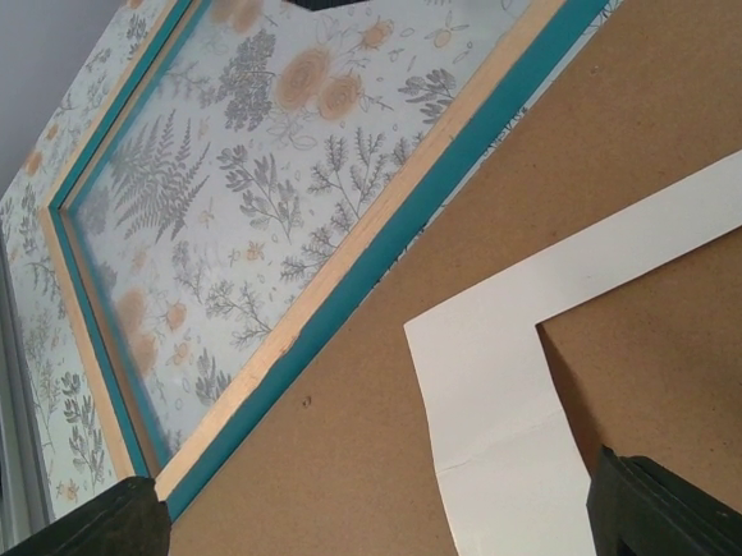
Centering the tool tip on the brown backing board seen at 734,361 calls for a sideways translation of 102 mm to the right.
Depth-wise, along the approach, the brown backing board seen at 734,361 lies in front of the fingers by 66 mm.
